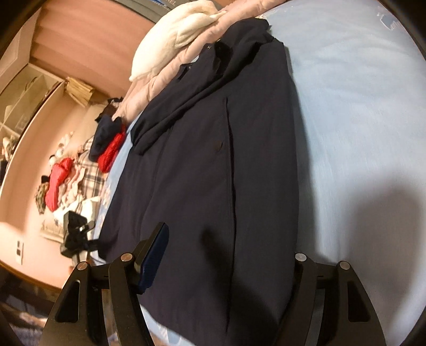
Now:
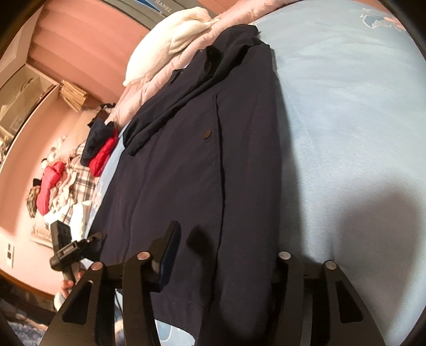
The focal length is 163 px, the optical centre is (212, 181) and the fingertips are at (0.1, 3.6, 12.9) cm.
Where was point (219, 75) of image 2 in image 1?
[229, 75]
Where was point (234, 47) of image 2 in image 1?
[245, 44]
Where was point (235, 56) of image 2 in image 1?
[246, 53]
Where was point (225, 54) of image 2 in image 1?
[235, 51]
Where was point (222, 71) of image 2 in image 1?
[232, 71]
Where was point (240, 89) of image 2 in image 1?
[251, 90]
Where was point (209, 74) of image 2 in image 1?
[219, 73]
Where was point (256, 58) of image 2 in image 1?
[269, 57]
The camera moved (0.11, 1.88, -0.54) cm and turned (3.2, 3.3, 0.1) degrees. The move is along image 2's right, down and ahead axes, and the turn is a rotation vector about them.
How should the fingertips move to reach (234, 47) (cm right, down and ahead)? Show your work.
In image 1: (245, 44)
Lens distortion: large, but it has little effect on this depth
Corrected for the turn = (245, 44) rotated by (-3.2, -3.3, -0.1) degrees = (234, 60)
Disparity in y = 60 − 47 = 13 px
Pixels from centre = 60 − 181 = -121 px
Depth = (focal length × move down − pixels from centre × move ahead) ÷ disparity = (163 × 1.88 − (-121) × (-0.54)) ÷ 13 = (306.44 − 65.34) ÷ 13 = 241.1 ÷ 13 = 18.5 cm
Right of the camera ≈ 3.3 cm
Down from the camera ≈ -20.3 cm
Offset = (right, down, depth) − fingertips = (3.3, -20.3, 18.5) − (0.1, 3.6, 12.9) = (3.2, -23.9, 5.6) cm
Is that point where the fingertips would close? no
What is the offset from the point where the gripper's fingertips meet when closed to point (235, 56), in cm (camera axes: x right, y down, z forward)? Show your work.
In image 1: (246, 53)
Lens distortion: too large to triangulate
Estimated depth ≈ 19.7 cm
Right of the camera ≈ 3.5 cm
Down from the camera ≈ -19.5 cm
Offset = (right, down, depth) − fingertips = (3.5, -19.5, 19.7) − (0.1, 3.6, 12.9) = (3.4, -23.1, 6.8) cm
Is that point where the fingertips would close? no
